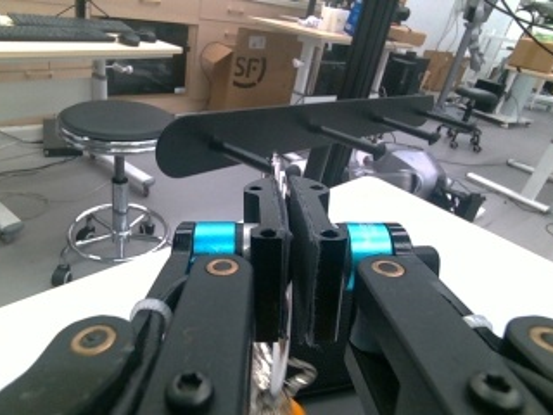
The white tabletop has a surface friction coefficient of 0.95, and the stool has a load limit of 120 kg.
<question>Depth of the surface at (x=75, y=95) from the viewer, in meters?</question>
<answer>1.555</answer>
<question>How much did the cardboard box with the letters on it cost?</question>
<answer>The photo can't show its price.</answer>
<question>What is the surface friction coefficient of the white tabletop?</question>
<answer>The white tabletop's surface friction coefficient is 0.95.</answer>
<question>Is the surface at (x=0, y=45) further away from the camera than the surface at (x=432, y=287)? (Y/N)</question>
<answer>Y</answer>
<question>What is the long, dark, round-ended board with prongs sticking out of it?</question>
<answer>It is a rack with pegs for hanging things.</answer>
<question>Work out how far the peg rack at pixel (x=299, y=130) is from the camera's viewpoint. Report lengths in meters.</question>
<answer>0.190</answer>
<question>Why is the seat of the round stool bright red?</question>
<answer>The round stool's seat is black, not bright red.</answer>
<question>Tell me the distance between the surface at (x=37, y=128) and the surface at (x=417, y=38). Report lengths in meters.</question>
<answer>2.302</answer>
